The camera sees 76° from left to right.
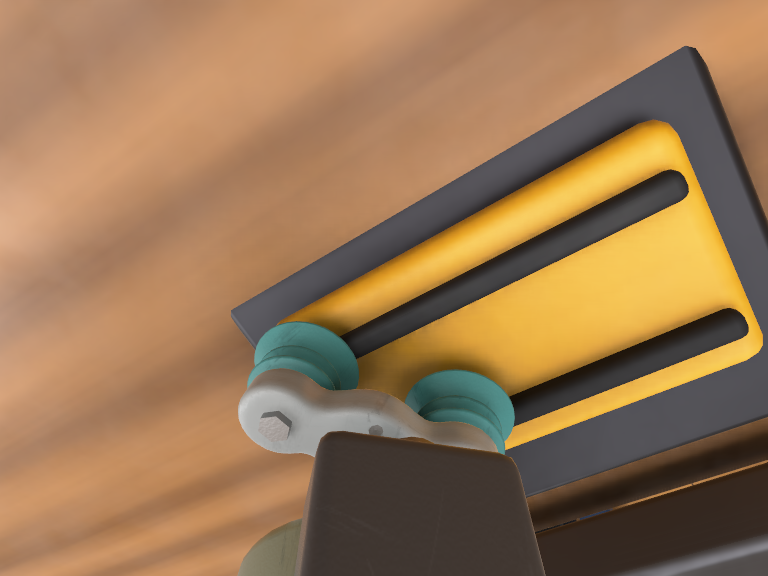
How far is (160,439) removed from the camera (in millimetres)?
210

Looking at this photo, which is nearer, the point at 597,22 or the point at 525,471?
the point at 597,22

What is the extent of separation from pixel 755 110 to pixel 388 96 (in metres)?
0.098

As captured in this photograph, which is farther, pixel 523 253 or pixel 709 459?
pixel 709 459

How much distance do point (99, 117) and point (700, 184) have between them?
0.534 ft

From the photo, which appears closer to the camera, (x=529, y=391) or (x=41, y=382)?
(x=529, y=391)

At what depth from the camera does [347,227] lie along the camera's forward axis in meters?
0.151

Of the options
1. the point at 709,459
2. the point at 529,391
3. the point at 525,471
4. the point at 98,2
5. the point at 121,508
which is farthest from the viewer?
the point at 121,508

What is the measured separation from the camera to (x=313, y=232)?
15.2cm

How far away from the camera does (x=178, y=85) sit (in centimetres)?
12.7

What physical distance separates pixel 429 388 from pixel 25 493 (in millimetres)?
216

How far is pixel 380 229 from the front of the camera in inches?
5.94

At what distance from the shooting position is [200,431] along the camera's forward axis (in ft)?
0.679

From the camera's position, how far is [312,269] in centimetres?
15.9

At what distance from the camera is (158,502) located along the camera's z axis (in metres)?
0.238

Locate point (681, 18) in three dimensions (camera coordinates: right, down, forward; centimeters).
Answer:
(7.2, -6.5, 11.8)

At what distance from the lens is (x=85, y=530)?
25.2 cm

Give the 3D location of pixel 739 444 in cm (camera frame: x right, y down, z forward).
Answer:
(15.4, 6.8, 21.3)

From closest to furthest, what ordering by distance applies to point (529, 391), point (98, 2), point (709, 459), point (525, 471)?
point (98, 2), point (529, 391), point (525, 471), point (709, 459)

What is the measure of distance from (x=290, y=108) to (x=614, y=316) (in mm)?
105

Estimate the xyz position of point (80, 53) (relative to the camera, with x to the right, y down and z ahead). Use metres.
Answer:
(-0.076, -0.058, 0.122)

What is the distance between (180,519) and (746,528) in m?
0.247

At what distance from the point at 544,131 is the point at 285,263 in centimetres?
8.7
